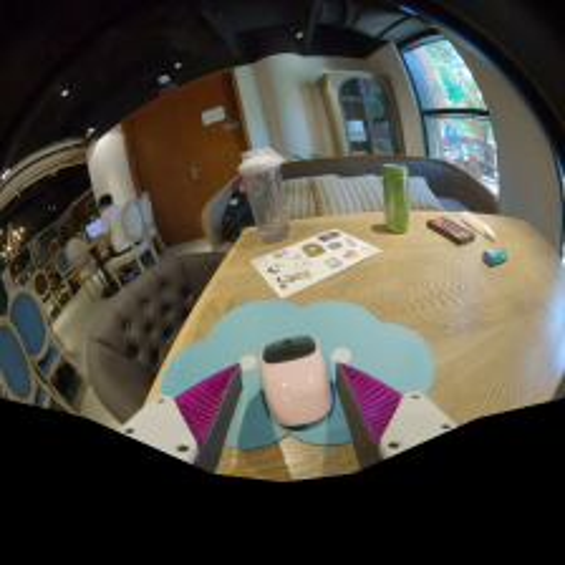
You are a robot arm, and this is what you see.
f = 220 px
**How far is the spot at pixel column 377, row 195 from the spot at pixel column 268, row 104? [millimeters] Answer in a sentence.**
The spot at pixel column 268, row 104 lies at a distance from the spot at pixel column 377, row 195 of about 2146mm.

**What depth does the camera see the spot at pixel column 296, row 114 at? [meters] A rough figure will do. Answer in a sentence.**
The z-distance from the camera to the spot at pixel column 296, row 114 is 2.13m.

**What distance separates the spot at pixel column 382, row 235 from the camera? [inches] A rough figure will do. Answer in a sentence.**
The spot at pixel column 382, row 235 lies at roughly 17in from the camera.

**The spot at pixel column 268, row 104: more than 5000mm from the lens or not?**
No.

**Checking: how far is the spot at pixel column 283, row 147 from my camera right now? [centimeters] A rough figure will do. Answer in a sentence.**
Measured from the camera, the spot at pixel column 283, row 147 is 237cm away.

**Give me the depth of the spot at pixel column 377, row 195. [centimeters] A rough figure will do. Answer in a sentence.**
The spot at pixel column 377, row 195 sits 109cm from the camera.

